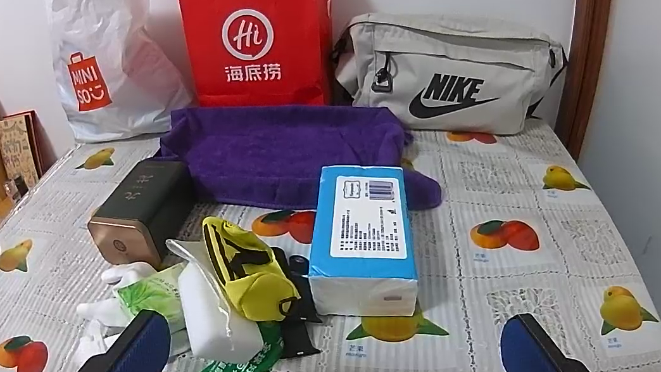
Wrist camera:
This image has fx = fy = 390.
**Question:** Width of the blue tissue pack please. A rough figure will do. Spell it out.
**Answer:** Nine centimetres

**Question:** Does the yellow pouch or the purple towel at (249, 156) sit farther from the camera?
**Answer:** The purple towel

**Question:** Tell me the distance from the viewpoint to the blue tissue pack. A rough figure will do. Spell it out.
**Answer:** Thirty-two centimetres

